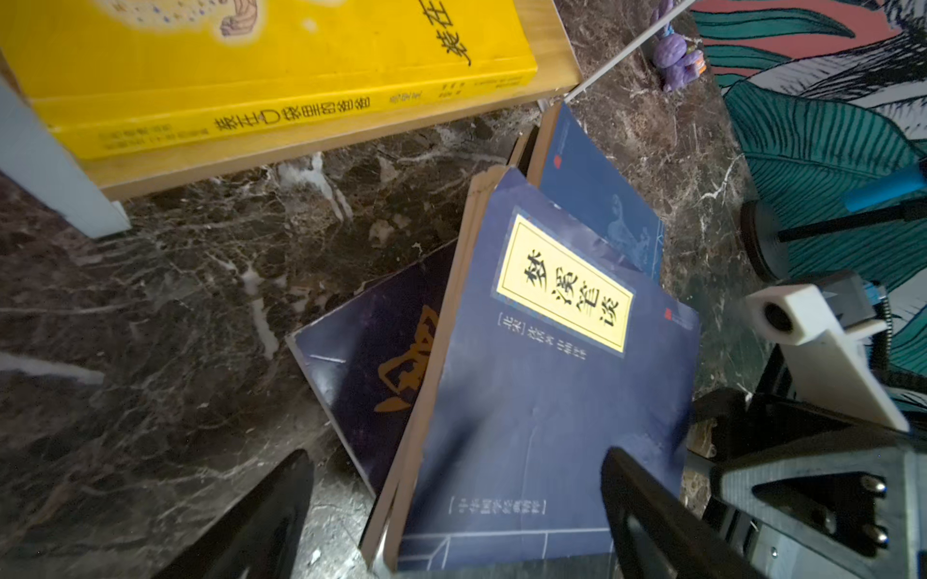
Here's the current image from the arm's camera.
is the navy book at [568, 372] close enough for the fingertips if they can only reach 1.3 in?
no
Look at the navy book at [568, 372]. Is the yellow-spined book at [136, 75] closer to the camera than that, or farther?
closer
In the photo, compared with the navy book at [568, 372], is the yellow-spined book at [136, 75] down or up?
up
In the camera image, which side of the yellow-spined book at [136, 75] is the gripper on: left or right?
right
